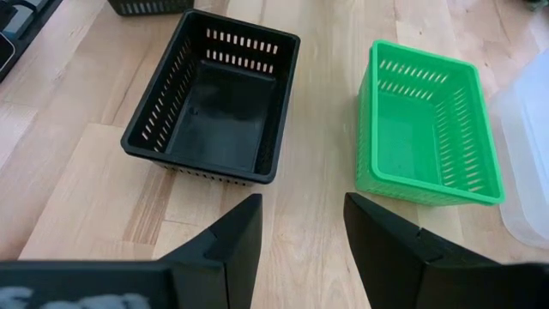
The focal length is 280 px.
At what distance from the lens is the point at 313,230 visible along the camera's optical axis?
24.6 centimetres

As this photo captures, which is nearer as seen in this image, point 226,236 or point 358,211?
point 226,236

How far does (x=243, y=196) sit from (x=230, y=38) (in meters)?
0.157

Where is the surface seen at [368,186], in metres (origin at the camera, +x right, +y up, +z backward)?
(0.080, -0.026, -0.243)

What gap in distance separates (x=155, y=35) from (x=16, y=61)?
13.4cm

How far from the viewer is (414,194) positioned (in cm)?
23.5

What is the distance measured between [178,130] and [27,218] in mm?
134

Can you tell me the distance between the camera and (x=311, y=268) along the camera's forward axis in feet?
0.760

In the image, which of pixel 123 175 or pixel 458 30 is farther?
pixel 458 30

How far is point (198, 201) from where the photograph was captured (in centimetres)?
24.1

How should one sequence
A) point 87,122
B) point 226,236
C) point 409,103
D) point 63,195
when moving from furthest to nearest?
point 409,103 > point 87,122 > point 63,195 > point 226,236

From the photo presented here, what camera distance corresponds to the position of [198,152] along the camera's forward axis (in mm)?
259

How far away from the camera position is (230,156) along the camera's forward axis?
26.2cm

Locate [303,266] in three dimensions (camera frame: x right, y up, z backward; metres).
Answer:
(0.022, -0.091, -0.231)

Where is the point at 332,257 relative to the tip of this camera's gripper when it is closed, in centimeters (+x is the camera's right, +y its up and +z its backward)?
(3.7, -6.8, -12.8)

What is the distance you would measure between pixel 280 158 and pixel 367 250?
190mm

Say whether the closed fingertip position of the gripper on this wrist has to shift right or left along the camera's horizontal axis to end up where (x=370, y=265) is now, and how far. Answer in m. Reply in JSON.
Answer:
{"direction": "right", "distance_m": 0.017}

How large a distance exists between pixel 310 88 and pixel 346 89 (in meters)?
0.042

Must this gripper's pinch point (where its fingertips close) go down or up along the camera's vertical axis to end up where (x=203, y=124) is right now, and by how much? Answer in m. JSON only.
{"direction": "up", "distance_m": 0.049}

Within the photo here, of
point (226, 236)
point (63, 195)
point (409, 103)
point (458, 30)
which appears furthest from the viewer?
point (458, 30)

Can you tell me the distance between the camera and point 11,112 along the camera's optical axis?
0.251m

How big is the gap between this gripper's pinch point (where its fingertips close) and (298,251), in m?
0.141

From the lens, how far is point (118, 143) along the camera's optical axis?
25.3 centimetres

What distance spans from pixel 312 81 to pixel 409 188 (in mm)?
164

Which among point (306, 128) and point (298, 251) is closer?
point (298, 251)

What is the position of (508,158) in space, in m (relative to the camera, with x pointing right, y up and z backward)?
(0.243, -0.002, -0.291)

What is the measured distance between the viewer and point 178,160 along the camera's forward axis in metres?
0.197
